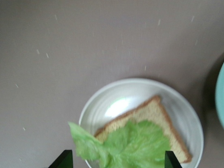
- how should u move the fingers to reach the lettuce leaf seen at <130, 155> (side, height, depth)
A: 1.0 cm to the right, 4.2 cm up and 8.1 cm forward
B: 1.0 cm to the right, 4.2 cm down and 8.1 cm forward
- B
